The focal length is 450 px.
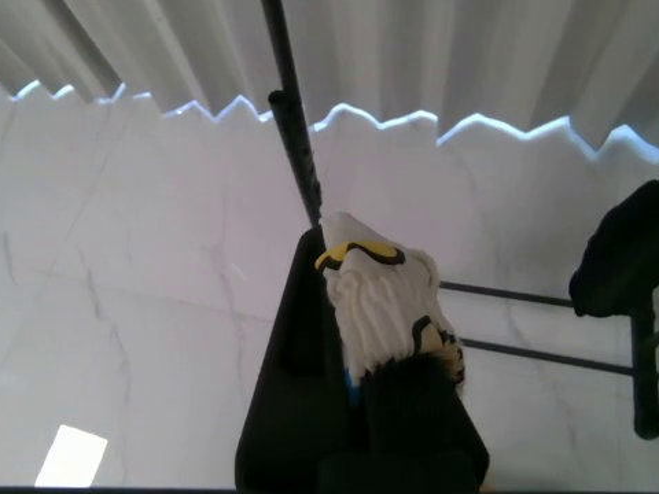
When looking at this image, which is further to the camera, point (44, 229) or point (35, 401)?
point (44, 229)

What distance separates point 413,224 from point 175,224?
0.694m

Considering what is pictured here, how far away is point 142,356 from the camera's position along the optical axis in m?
1.131

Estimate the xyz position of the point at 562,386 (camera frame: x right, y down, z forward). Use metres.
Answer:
(0.521, 0.315, 1.045)

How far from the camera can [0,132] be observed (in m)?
1.510

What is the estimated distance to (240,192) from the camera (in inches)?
52.90

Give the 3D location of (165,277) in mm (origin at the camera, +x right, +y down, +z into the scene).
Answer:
(-465, 88, 1230)

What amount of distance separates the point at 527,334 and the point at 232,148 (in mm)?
991

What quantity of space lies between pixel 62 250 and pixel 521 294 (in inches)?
50.83

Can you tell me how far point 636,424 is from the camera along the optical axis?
999mm

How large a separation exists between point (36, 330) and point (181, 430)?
1.710 ft

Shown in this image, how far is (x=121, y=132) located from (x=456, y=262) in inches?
45.76

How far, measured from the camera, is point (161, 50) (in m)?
1.324

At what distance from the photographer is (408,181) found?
1.306 meters

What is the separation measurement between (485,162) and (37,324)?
133.7cm

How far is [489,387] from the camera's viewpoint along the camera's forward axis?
105.4 cm

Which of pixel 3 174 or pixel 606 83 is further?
pixel 3 174

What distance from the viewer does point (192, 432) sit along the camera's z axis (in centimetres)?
104.3

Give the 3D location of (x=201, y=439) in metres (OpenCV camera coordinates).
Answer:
(-0.306, 0.459, 1.037)

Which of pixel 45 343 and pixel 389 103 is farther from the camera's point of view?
pixel 389 103

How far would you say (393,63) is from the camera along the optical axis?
4.034 feet
